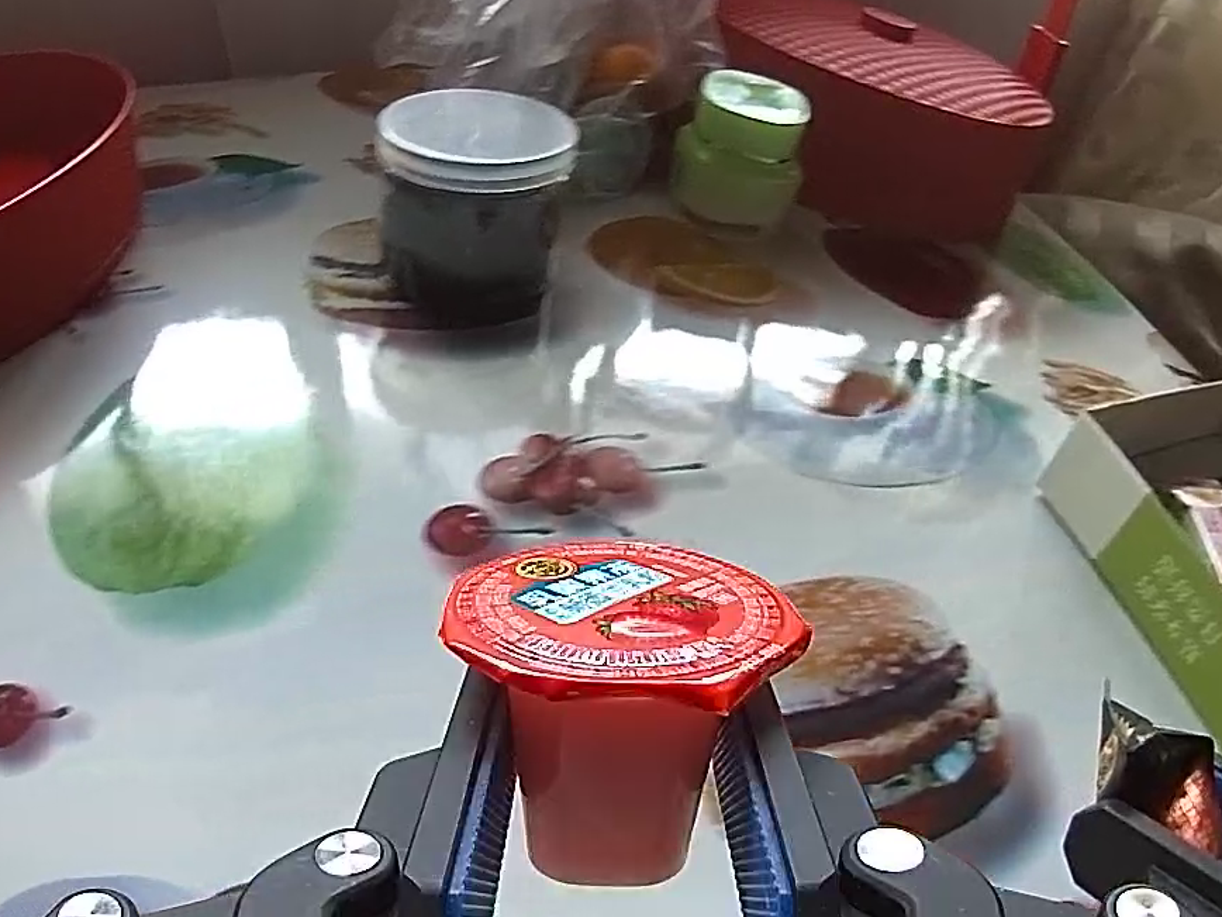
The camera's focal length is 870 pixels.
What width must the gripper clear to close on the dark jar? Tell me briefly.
Close to 0.063 meters.

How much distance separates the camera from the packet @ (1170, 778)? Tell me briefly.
Estimated at 0.129 meters.

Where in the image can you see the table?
(275, 396)

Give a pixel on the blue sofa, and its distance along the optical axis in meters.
I can't find the blue sofa in this picture.

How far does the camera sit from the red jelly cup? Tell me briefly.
Close to 0.097 meters.

